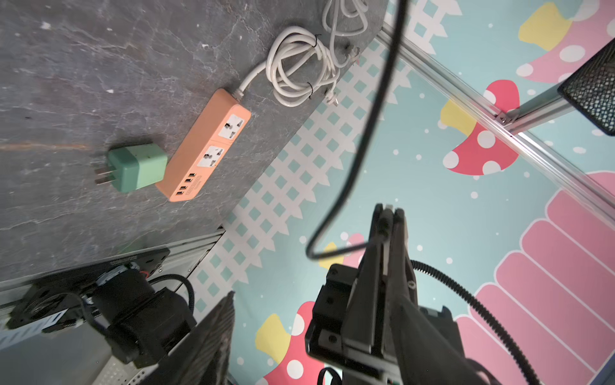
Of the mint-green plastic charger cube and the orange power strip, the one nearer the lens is the mint-green plastic charger cube.
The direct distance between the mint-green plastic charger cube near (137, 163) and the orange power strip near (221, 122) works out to 99 millimetres.
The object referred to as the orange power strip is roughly 156 millimetres long.
